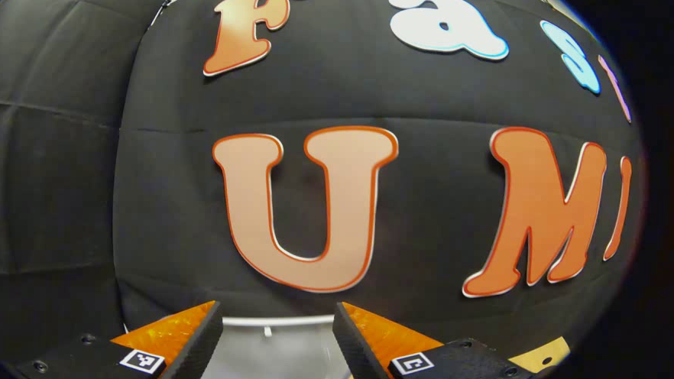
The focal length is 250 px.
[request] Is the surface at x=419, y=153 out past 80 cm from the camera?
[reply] nope
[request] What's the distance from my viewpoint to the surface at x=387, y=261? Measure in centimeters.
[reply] approx. 38.9 cm
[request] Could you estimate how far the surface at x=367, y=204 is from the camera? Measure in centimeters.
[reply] approx. 38.3 cm
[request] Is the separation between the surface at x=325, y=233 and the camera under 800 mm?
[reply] yep
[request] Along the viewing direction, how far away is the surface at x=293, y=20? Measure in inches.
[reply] approx. 16.7 in
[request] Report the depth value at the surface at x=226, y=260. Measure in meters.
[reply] approx. 0.452 m
